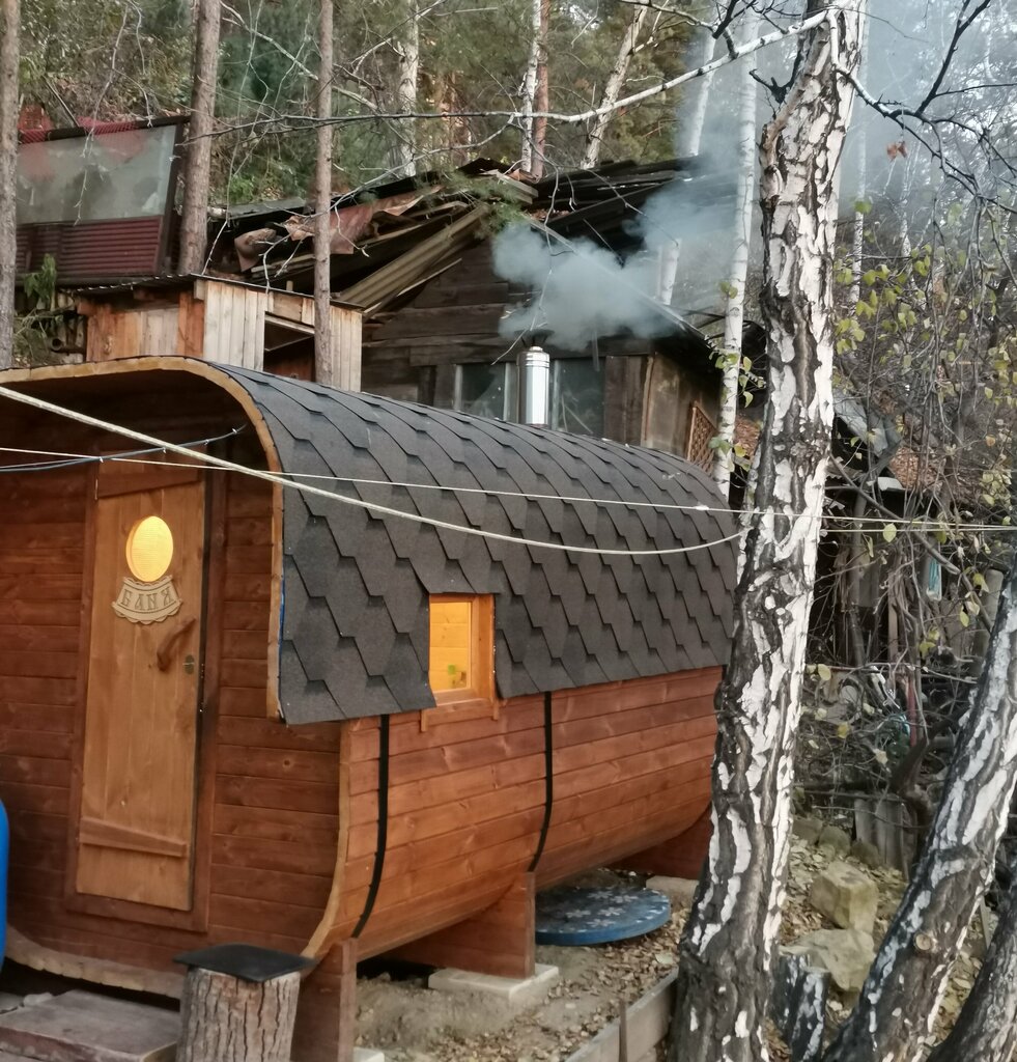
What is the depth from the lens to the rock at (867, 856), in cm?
905.5
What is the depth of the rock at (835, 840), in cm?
914.8
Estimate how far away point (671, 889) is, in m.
7.695
